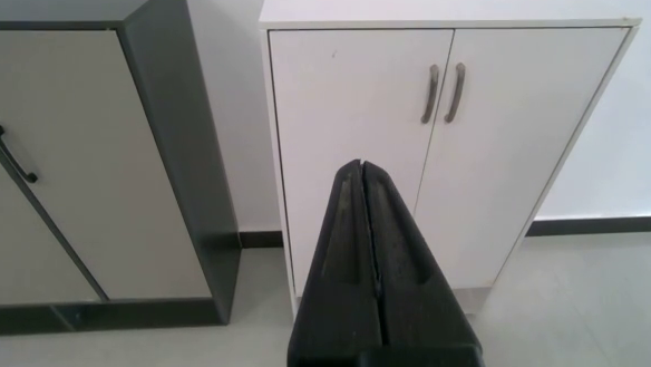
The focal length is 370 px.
I'd like to know which is nearer the camera: the spot at 230,21 or the spot at 511,299.

The spot at 230,21

How far apart are the spot at 122,39 and the white cabinet at 444,151 in real space, point to point? Give it in centimeters.

47.3 centimeters

distance from the spot at 590,252 to the spot at 230,21? Give it in centimeters.

115.4 centimeters

Can you measure the spot at 114,194 to the spot at 511,299? Give it in centimeters.

96.0 centimeters

Need to know if the spot at 590,252 is further from the camera than the white cabinet at 444,151. Return a boolean.

True

Estimate how far from the lens the spot at 219,69 is. Give it in centimeters.

74.5 centimeters

Nearer to camera: the spot at 122,39, or the spot at 114,194?

The spot at 122,39

